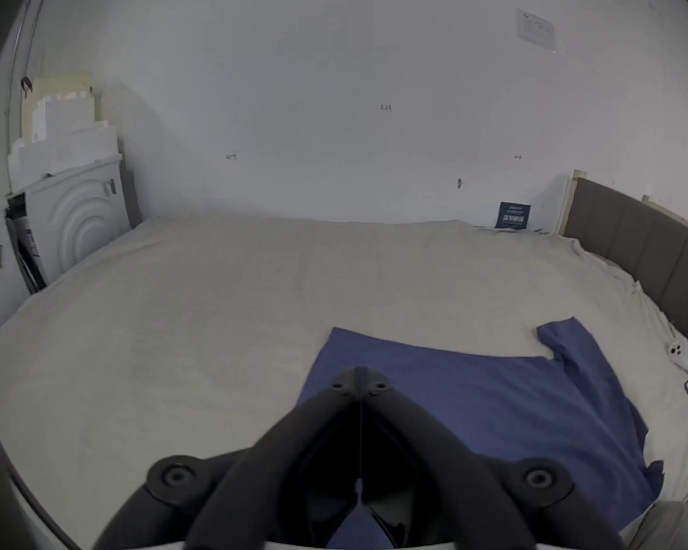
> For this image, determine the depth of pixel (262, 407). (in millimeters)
348 millimeters
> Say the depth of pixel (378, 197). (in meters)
1.062 meters
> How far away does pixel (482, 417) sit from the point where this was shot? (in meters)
0.325 meters
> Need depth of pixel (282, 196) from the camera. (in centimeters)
108.0 centimeters
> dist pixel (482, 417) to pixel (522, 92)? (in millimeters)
1221 millimeters
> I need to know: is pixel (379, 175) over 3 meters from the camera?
No
